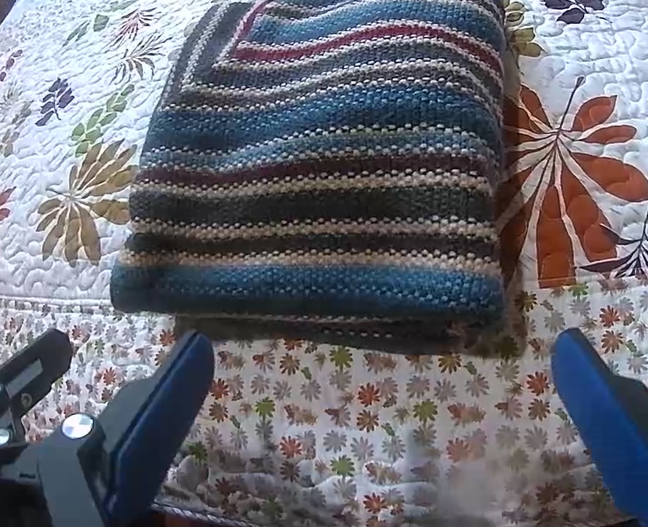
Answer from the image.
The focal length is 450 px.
Let me know whether the striped knit sweater near [324, 167] is farther from the camera than 60 cm. True or false? Answer: False
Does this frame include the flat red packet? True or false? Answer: False
